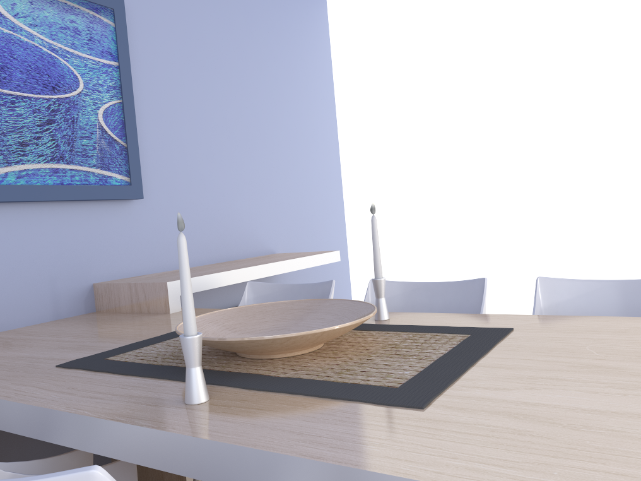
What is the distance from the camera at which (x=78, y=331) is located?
1.93 metres

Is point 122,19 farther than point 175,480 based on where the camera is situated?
Yes

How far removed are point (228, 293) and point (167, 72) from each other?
1.21 metres

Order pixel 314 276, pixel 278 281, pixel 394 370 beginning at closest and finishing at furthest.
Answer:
pixel 394 370 → pixel 278 281 → pixel 314 276

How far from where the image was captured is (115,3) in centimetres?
248

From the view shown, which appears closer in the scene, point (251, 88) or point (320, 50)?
point (251, 88)

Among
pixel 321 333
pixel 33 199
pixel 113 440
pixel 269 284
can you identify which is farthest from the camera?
pixel 269 284

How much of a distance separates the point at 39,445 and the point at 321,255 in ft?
5.20

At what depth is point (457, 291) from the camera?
6.34 ft

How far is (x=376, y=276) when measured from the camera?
1.65 metres

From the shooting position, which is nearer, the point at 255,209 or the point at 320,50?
the point at 255,209

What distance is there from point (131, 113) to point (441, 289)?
158cm

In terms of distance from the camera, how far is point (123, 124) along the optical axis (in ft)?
8.16

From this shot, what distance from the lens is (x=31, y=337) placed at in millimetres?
1886

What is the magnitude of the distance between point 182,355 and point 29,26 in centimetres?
154

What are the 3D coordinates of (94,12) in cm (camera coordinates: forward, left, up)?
(239, 97, 97)

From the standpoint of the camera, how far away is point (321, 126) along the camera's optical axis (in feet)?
13.1

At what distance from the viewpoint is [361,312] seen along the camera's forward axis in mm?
1430

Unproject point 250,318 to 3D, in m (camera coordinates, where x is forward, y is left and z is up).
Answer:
(1.56, 0.19, -0.22)

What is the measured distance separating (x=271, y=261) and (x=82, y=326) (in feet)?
3.30

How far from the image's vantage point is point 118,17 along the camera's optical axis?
2.49 metres

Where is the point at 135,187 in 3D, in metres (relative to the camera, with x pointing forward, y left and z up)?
(2.52, 0.83, 0.24)

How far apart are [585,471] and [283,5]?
3586 millimetres
